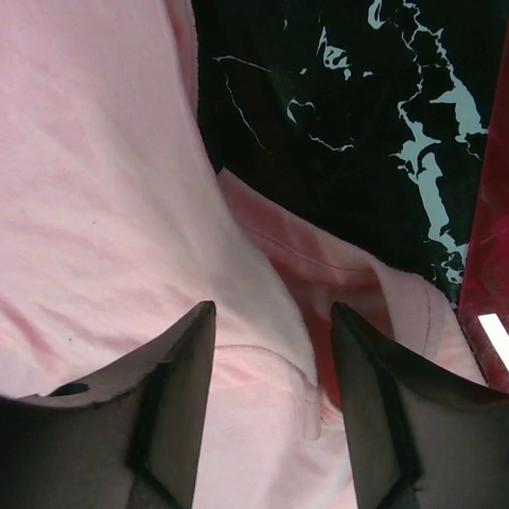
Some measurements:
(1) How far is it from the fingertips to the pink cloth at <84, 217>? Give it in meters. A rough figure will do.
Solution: Around 0.08 m.
